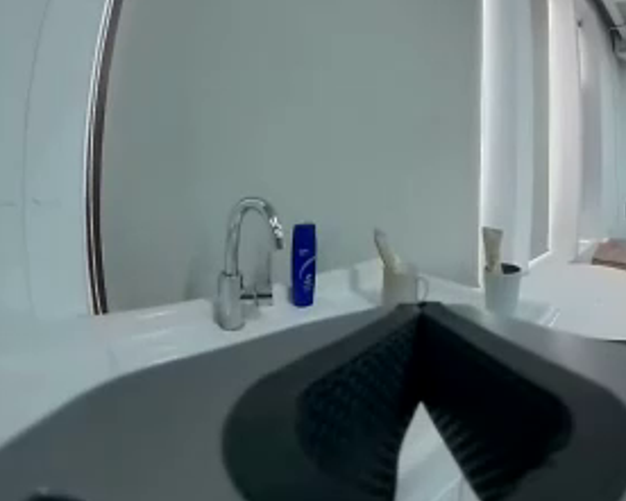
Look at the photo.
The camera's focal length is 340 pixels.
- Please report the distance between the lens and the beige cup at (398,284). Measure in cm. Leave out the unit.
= 76.4
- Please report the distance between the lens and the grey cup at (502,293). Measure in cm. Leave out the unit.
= 62.9
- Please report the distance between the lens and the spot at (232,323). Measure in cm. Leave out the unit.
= 68.6
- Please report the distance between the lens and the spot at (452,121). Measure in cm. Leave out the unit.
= 128.4
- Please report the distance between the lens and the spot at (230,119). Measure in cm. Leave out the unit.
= 80.0
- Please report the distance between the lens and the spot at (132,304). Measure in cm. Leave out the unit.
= 78.2
